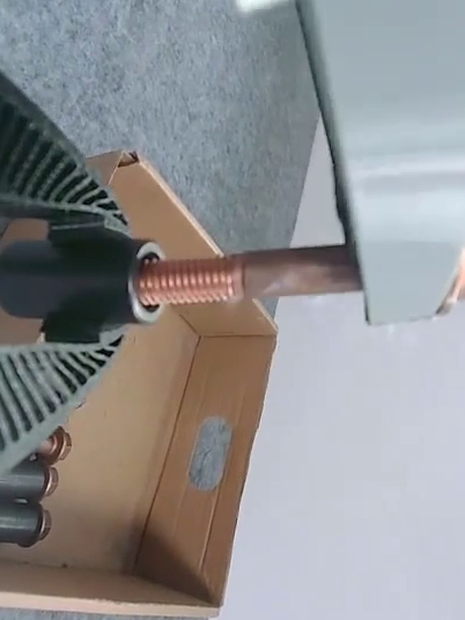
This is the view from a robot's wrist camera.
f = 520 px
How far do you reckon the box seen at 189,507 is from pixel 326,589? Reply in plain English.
About 141 mm.

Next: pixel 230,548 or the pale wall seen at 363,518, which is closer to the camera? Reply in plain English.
That would be pixel 230,548.

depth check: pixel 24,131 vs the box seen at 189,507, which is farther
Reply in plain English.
Looks like the box seen at 189,507.

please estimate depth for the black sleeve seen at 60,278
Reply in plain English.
Close to 113 mm.

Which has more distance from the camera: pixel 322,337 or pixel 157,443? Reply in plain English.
Pixel 322,337 lies farther out.

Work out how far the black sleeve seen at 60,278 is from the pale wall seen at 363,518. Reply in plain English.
375 mm

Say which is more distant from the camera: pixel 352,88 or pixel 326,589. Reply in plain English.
It would be pixel 326,589.

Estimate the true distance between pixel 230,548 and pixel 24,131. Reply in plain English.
It's about 299 mm.

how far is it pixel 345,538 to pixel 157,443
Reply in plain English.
About 172 mm.

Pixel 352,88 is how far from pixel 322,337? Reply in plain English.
That's roughly 460 mm.

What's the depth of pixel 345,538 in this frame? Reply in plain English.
Around 411 mm.

